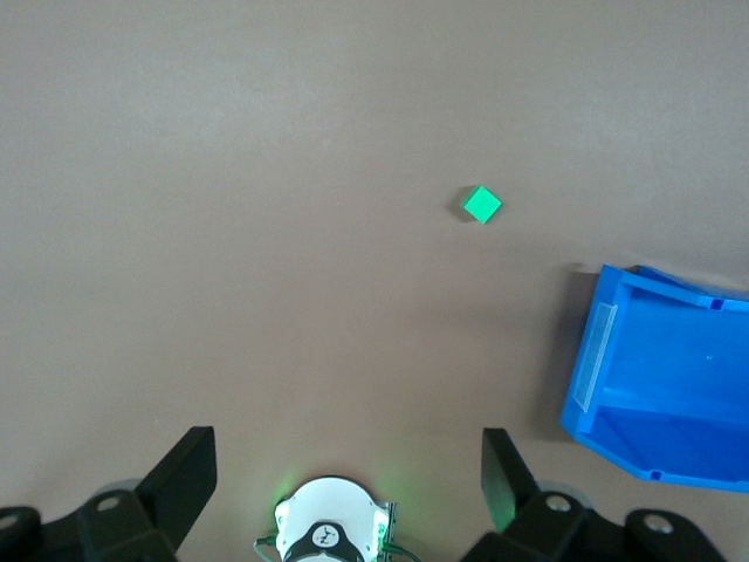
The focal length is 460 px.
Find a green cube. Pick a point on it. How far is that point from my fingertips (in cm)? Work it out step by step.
Where the fingertips would meet: at (349, 457), depth ≈ 16.4 cm
Green cube: at (481, 205), depth ≈ 57.9 cm
Forward = object depth - fingertip depth = 57.9 - 16.4 = 41.5 cm
Right of the fingertips ≈ 14.3 cm
Down from the fingertips ≈ -16.5 cm
Total distance = √(forward² + right² + down²) = √(41.5² + 14.3² + (-16.5)²) = 46.9 cm
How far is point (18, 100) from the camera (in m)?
0.583
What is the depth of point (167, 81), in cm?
57.1
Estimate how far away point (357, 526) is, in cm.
66.2
